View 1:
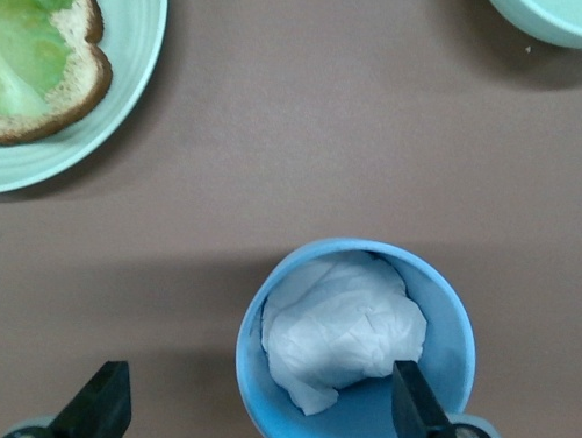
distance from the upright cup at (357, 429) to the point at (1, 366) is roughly 20.2 cm
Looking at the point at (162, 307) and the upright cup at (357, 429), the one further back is the point at (162, 307).
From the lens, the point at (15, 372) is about 25.0 cm away.
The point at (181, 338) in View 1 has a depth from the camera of 25.1 cm.
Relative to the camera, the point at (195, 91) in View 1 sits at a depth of 24.6 cm.
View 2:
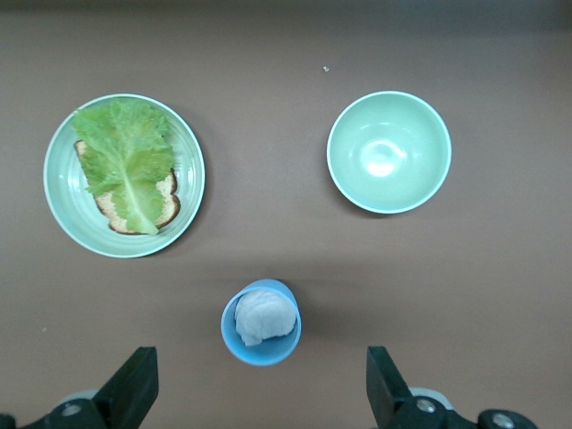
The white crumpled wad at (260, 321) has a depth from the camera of 38.1 cm.
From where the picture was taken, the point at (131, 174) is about 41.9 cm away.
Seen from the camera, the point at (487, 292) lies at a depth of 43.7 cm.
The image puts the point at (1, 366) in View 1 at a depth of 25.0 cm.
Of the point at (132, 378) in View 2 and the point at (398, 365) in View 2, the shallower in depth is the point at (132, 378) in View 2.
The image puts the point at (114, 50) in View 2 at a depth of 45.6 cm.
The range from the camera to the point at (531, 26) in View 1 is 20.7 cm.
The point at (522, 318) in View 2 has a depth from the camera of 43.6 cm.
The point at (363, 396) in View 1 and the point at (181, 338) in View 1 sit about 11.2 cm from each other.
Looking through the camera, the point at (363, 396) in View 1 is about 18.5 cm away.
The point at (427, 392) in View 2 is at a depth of 43.4 cm.
